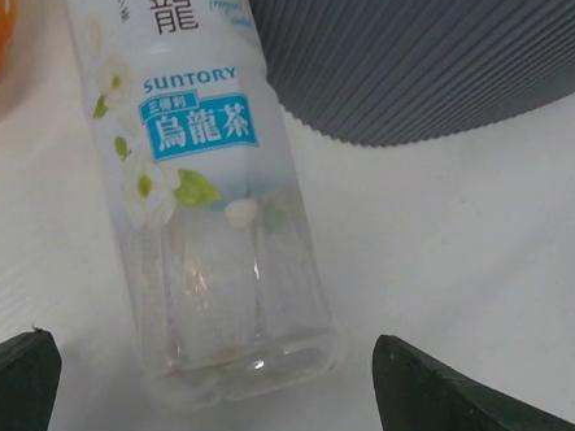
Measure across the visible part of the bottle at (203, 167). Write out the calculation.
Real size ~ 5.6 cm
Endpoints: (108, 190), (289, 148)
Size in the image = sqrt((289 - 108)**2 + (190 - 148)**2) = 186 px
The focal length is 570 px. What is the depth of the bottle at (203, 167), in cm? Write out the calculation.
Depth = focal length * real size / size in the image = 570 * 5.6 / 186 = 17.2 cm
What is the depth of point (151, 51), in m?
0.163
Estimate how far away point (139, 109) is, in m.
0.161
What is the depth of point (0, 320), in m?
0.200
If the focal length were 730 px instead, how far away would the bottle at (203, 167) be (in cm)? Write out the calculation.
Depth = focal length * real size / size in the image = 730 * 5.6 / 186 = 22.0 cm
